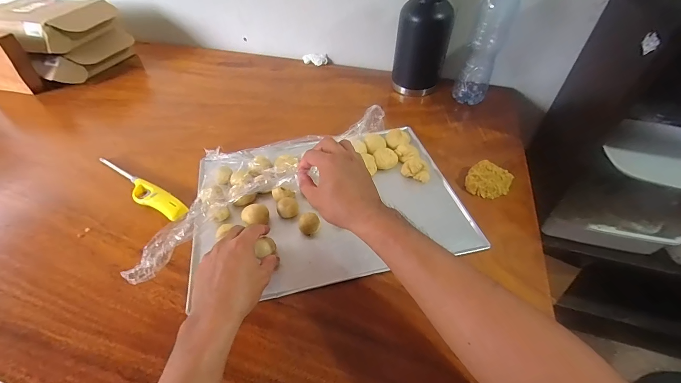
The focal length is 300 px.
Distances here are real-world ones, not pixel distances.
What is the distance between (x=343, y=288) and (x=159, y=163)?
0.47 m

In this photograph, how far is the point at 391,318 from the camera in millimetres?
400

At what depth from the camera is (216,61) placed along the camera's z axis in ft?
3.20

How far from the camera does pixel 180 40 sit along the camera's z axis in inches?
40.16

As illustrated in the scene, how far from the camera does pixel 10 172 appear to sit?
0.61 m

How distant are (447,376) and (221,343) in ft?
0.84

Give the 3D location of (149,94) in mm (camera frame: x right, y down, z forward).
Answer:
(-541, -275, 840)

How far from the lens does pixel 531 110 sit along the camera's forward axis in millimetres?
835

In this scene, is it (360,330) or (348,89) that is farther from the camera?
(348,89)

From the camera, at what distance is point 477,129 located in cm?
69.7

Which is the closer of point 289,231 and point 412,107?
point 289,231

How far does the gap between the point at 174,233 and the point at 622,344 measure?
4.826ft

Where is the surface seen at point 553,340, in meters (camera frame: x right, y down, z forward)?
(0.174, 0.122, 0.252)

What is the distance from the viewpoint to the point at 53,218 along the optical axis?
1.685 ft

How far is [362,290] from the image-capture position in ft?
1.41

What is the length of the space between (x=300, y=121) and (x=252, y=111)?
0.12m

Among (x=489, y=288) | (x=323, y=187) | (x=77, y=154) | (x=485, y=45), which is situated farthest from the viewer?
(x=485, y=45)

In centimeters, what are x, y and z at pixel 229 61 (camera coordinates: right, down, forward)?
(-36.5, -42.4, 97.3)

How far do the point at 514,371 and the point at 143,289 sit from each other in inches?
18.16

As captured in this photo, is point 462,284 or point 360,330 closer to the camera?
point 462,284

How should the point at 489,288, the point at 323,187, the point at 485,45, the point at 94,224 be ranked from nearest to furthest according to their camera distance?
the point at 489,288 → the point at 323,187 → the point at 94,224 → the point at 485,45

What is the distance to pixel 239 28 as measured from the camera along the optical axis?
0.95 m

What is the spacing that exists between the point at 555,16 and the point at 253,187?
87.4cm
